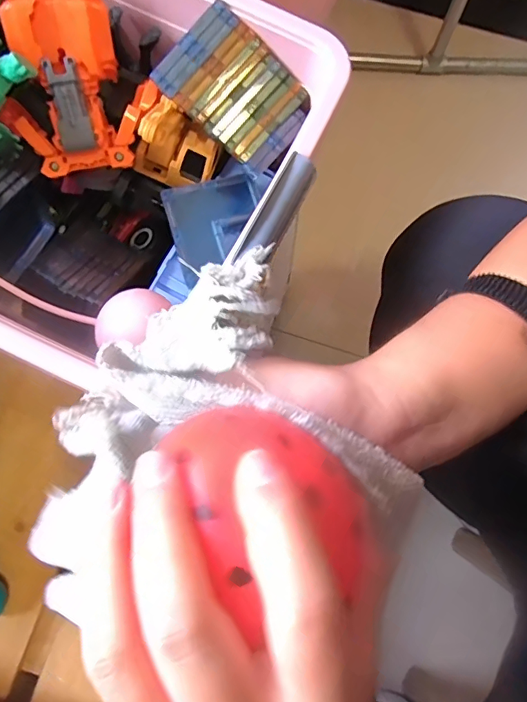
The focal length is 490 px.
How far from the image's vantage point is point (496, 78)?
1.01 m

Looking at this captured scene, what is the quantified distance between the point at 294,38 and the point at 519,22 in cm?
98.1

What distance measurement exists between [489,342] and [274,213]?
0.14 meters

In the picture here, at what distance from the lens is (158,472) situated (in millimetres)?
170

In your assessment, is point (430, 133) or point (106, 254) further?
point (430, 133)

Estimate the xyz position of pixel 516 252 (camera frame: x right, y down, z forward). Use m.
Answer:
(0.148, -0.058, 0.285)

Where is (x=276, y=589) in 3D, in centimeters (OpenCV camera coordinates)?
(0.4, 7.1, 14.7)

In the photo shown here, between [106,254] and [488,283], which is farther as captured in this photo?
[106,254]

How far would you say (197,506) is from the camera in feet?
0.55

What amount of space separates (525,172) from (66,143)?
3.943 feet

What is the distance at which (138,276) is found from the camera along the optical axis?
0.39 meters

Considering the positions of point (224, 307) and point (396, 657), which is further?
point (396, 657)

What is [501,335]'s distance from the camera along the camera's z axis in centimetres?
25.5

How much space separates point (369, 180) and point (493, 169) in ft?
1.00

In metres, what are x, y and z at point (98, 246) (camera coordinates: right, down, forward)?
(-0.136, -0.086, 0.409)

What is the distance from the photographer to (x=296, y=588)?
14.3cm

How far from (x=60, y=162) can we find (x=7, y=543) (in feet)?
1.09

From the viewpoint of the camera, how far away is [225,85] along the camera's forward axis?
34.2 cm

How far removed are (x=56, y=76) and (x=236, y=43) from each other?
0.12m

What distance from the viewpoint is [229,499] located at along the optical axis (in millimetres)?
168

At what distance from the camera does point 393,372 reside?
24.6 centimetres

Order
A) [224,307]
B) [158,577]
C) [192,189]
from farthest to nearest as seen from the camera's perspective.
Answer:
[192,189] → [224,307] → [158,577]

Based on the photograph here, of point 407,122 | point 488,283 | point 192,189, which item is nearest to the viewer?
point 488,283
